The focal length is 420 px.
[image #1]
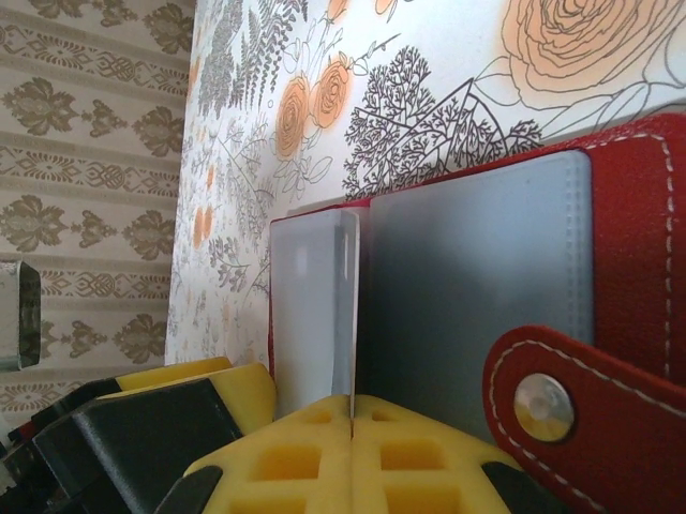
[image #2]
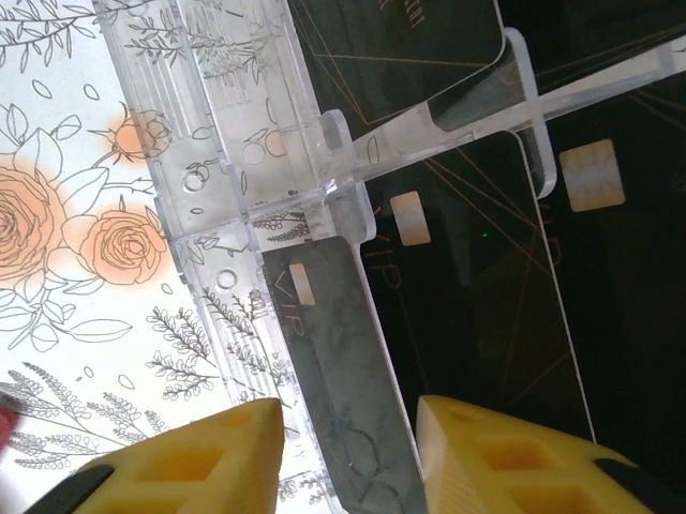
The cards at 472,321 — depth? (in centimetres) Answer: around 8.5 cm
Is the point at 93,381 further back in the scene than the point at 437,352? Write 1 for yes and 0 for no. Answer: 1
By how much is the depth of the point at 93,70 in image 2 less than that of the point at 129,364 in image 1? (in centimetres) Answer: 42.2 cm
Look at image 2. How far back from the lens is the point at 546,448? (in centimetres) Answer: around 6.7 cm
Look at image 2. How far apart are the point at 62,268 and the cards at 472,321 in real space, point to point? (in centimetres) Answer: around 13.8 cm
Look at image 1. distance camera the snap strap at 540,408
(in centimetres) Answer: around 5.9 cm
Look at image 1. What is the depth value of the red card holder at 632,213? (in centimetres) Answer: around 5.9 cm
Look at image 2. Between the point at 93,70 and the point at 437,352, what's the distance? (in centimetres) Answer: around 14.5 cm
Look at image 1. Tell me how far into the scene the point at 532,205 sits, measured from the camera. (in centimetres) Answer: around 7.2 cm
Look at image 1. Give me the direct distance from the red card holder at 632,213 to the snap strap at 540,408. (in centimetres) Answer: around 3.1 cm
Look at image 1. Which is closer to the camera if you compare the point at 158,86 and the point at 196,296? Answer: the point at 196,296
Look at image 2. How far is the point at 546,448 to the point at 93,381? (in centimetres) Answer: around 14.8 cm
